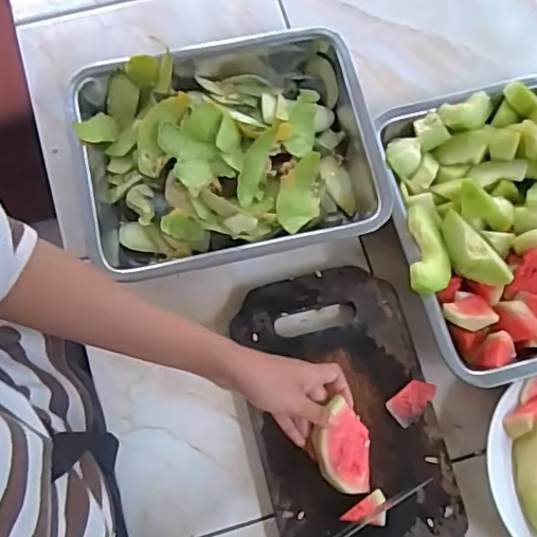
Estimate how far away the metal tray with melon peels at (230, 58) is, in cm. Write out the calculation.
Edges: (78, 179), (374, 123)
Physical size: about 31.4 cm
Size in the image = sqrt((374 - 78)^2 + (179 - 123)^2) = 301 px
Focal length: about 590 px
Depth = focal length * physical size / size in the image = 590 * 31.4 / 301 = 61.5 cm
